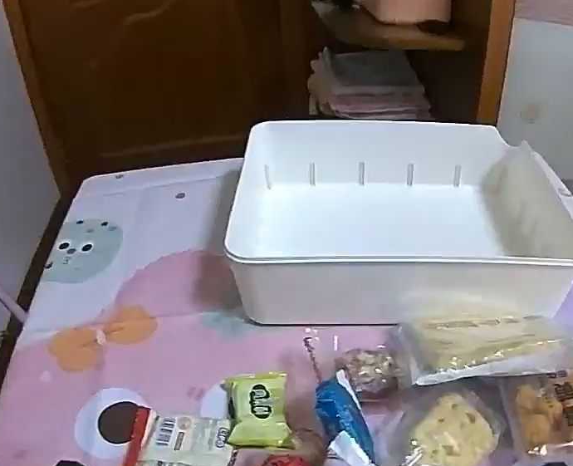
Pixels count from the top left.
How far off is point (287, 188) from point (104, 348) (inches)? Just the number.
11.5
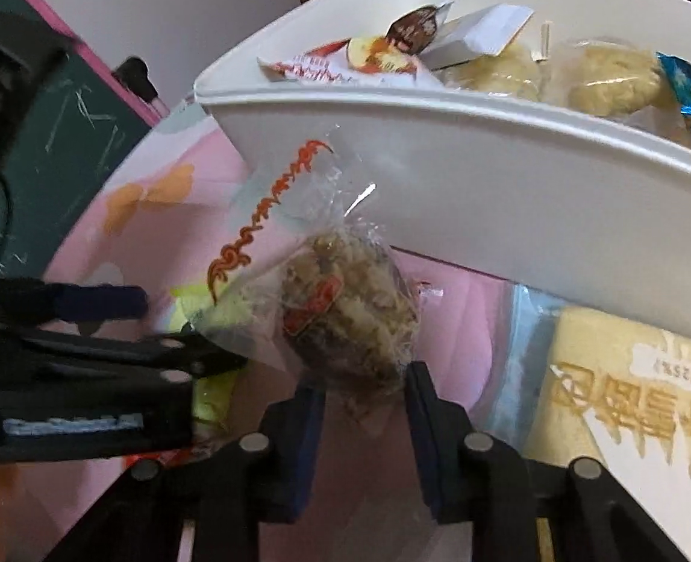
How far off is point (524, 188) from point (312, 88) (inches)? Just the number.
2.7
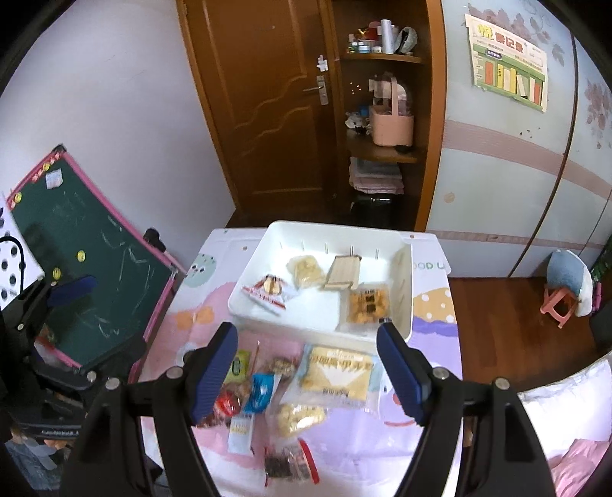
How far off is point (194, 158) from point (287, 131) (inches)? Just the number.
24.1
